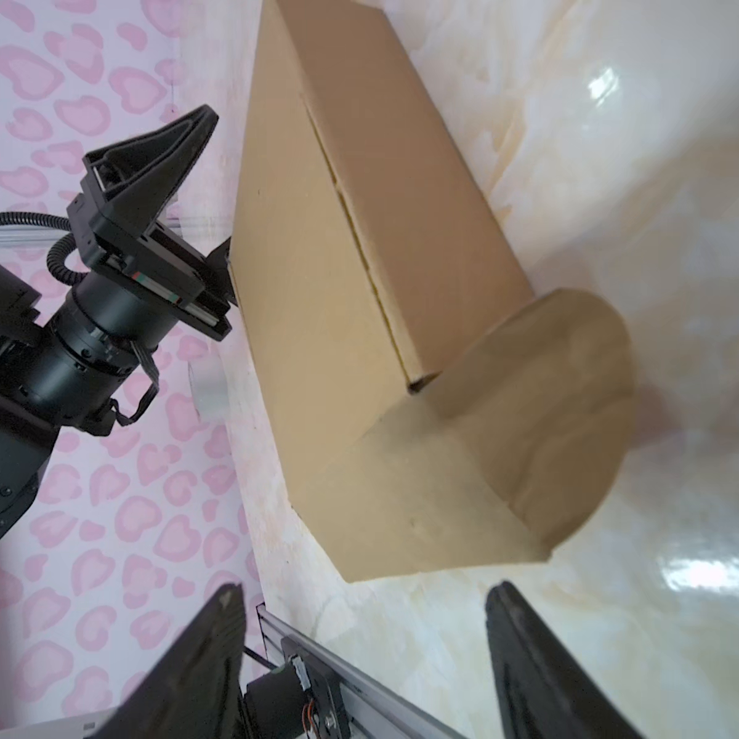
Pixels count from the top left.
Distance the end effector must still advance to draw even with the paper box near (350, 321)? Roughly 2.3 inches.
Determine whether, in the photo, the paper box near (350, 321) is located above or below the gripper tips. Above.
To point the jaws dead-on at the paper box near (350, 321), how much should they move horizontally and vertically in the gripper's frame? 0.1 inches to the left, 1.7 inches up.
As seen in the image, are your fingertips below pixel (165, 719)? No.
